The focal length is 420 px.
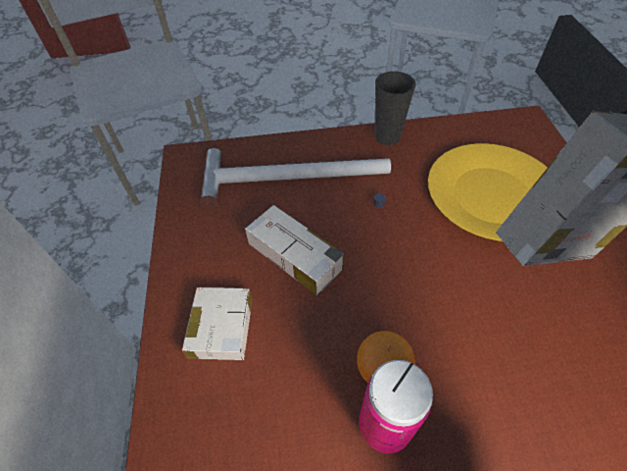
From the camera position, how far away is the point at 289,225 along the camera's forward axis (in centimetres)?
61.3

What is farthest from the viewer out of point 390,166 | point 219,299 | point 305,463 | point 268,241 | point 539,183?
point 390,166

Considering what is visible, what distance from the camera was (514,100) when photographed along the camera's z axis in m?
2.242

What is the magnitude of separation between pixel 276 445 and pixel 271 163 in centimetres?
45.4

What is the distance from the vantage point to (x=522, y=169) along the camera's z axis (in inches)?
27.88

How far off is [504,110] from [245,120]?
1.596 meters

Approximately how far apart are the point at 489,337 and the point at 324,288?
0.730ft

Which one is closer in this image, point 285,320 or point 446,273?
point 285,320

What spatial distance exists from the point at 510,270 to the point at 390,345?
0.250 m

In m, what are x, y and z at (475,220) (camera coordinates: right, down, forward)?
(0.248, -0.023, 0.649)

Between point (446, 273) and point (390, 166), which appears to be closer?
point (446, 273)

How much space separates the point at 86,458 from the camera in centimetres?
106.3

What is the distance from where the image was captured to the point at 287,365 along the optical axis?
0.529 m

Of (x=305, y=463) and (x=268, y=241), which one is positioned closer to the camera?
(x=305, y=463)

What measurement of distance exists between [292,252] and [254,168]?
194 millimetres

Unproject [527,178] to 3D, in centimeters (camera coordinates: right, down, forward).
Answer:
(35.3, -9.4, 69.9)

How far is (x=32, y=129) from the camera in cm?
219.7

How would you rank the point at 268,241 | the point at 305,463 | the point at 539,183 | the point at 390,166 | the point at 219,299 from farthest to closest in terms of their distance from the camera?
the point at 390,166 → the point at 268,241 → the point at 219,299 → the point at 305,463 → the point at 539,183

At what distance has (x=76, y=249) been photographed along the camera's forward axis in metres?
1.725

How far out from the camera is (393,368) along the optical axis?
391 mm

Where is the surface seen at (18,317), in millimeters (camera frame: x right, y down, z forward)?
(-604, 167, 867)

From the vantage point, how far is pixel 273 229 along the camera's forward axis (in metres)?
0.609

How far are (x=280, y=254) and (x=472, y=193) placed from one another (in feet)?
1.095
